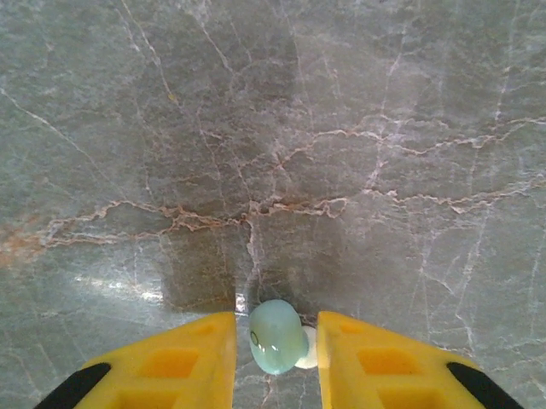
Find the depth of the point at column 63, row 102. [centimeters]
Roughly 7.5 centimeters.

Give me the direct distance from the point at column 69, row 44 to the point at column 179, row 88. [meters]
Roughly 0.024 meters.

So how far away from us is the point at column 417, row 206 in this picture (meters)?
Roughly 0.096 meters.

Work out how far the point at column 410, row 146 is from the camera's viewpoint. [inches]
Roughly 3.5 inches.

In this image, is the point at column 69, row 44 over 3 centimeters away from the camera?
Yes.

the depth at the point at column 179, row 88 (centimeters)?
Roughly 7.7 centimeters.

